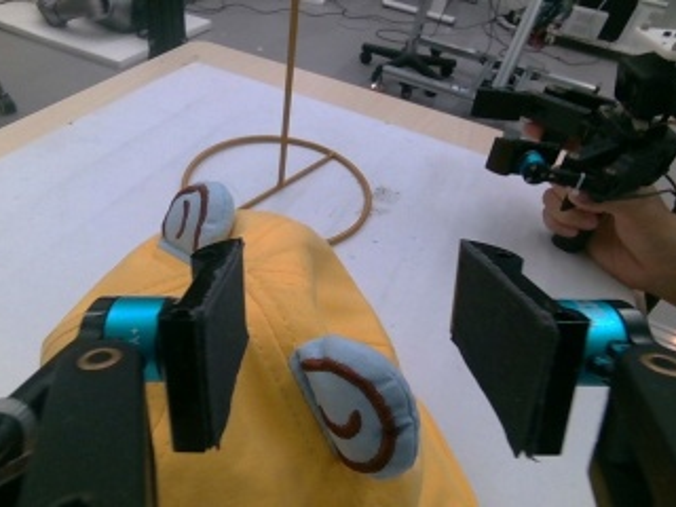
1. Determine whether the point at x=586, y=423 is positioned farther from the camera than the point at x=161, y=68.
nope
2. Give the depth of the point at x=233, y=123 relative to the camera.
Its depth is about 45.8 centimetres.
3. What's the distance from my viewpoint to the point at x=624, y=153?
Somewhere near 30.4 centimetres.
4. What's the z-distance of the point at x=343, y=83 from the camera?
The point at x=343, y=83 sits about 61.6 centimetres away.
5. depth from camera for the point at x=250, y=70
The point at x=250, y=70 sits about 59.9 centimetres away.
